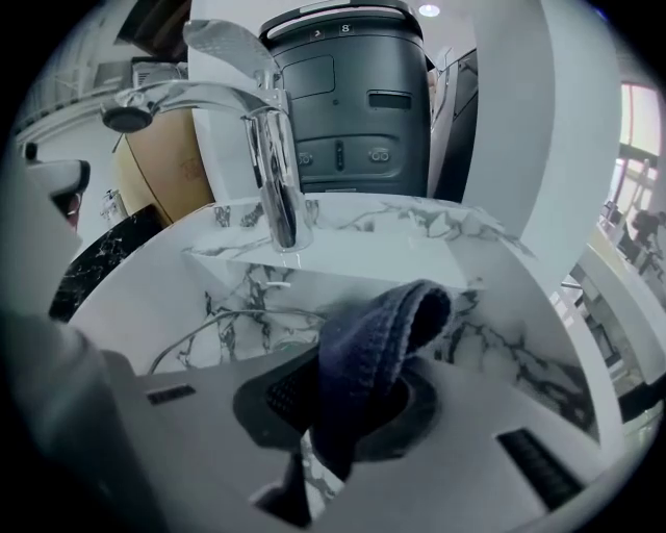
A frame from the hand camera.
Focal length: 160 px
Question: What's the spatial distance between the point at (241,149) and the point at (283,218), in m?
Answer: about 0.62 metres

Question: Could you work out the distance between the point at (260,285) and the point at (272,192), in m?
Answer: about 0.11 metres

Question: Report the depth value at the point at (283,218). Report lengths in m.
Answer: about 0.14 metres

